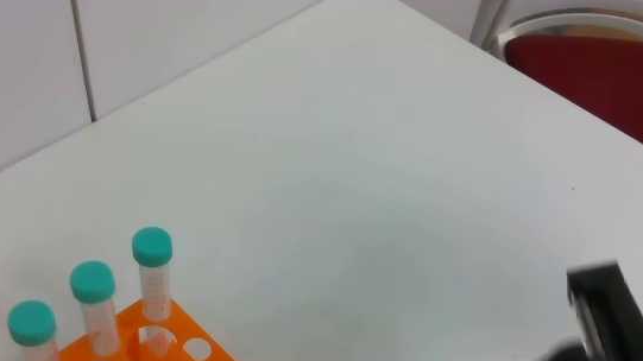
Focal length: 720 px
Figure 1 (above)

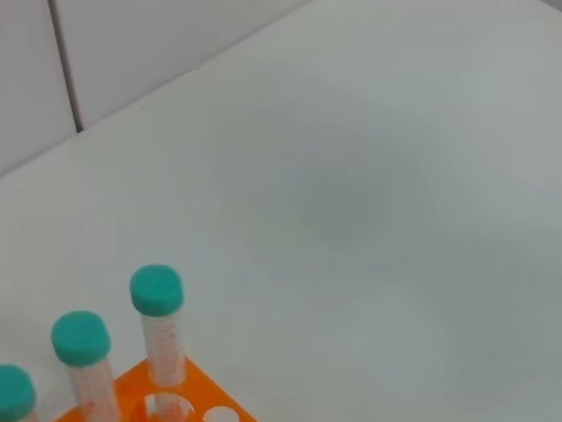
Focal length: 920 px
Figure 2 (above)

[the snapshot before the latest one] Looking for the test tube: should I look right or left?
Left.
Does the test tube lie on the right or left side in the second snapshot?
Left.
